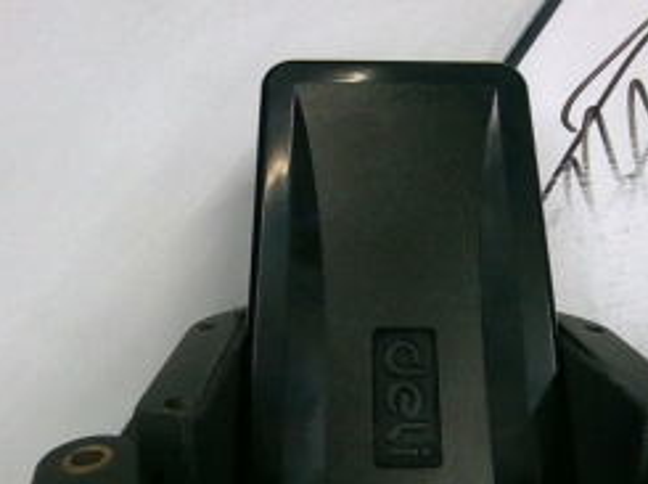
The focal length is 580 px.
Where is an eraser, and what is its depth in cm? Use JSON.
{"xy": [403, 331], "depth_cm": 8.2}
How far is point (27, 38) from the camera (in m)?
0.17
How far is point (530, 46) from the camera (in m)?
0.14
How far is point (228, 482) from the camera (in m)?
0.08
